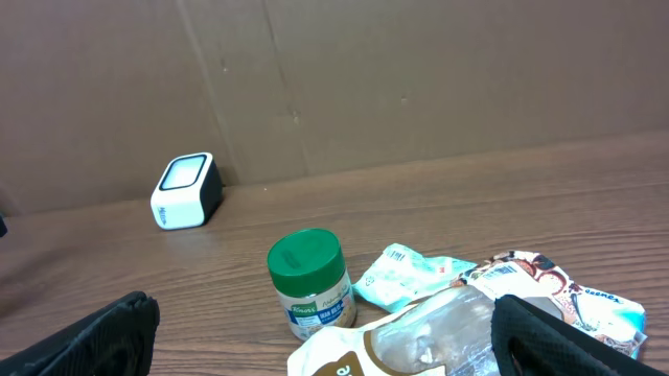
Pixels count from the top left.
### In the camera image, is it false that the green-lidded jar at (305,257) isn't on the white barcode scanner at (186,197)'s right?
yes

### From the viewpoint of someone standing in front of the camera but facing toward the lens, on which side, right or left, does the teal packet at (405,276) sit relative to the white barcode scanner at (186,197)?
left

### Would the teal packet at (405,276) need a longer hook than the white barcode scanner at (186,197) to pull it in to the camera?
no

